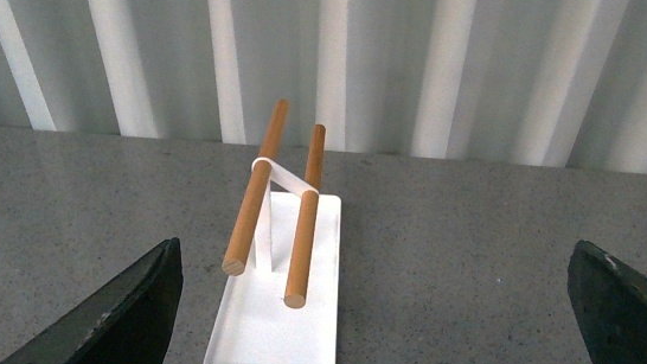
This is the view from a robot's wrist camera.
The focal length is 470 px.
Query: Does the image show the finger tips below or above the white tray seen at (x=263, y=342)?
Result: Above
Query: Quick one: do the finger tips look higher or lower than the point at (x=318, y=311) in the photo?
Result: Higher
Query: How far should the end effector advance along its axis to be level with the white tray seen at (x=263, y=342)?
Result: 193 millimeters
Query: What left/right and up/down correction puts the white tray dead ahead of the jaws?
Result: Left by 63 millimeters, then down by 266 millimeters
